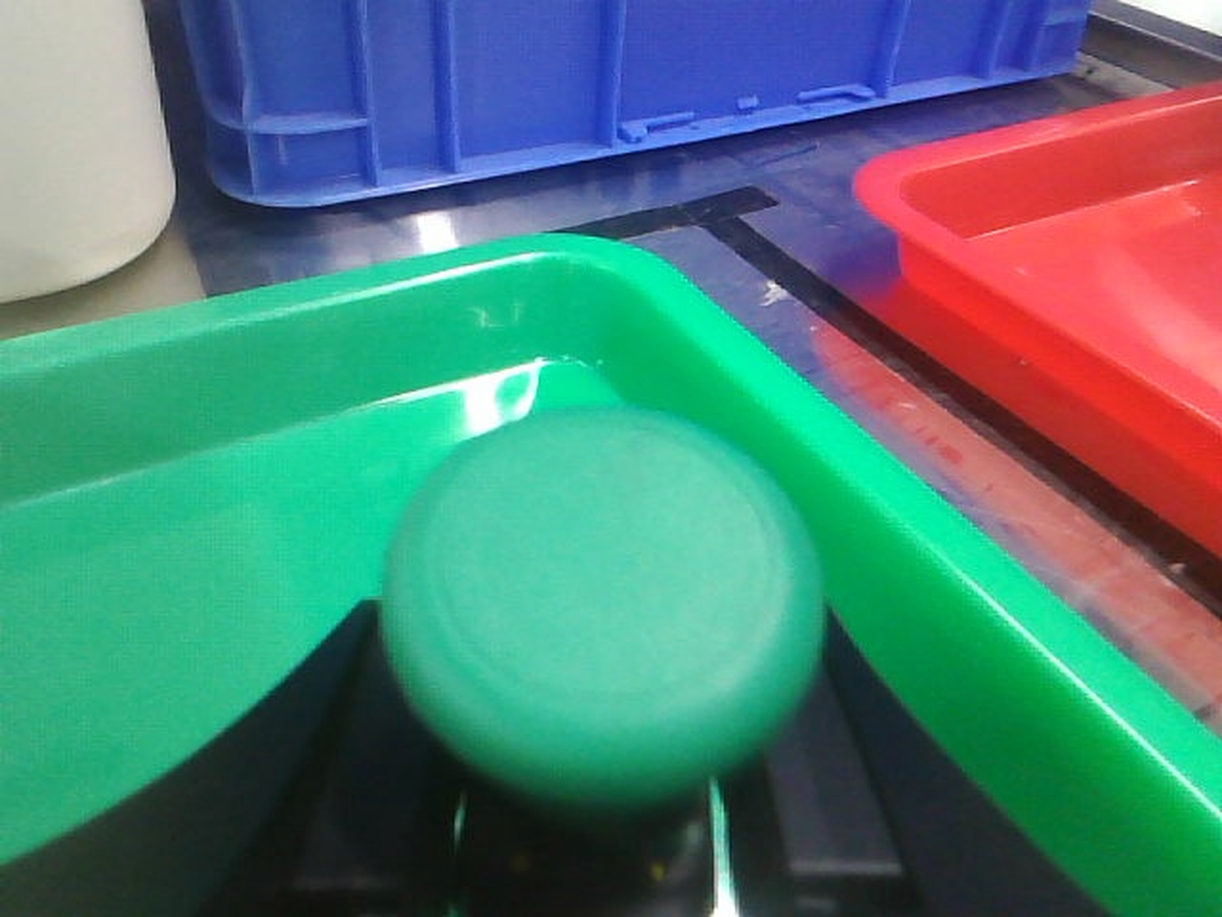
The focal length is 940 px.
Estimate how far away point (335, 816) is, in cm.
7.7
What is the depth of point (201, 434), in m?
0.230
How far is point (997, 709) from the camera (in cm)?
16.7
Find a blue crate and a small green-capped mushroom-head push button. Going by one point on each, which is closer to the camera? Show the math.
Blue crate: pixel (337, 100), depth ≈ 30.9 cm
Small green-capped mushroom-head push button: pixel (604, 619), depth ≈ 7.4 cm
Comparison: 7.4 < 30.9
Answer: small green-capped mushroom-head push button
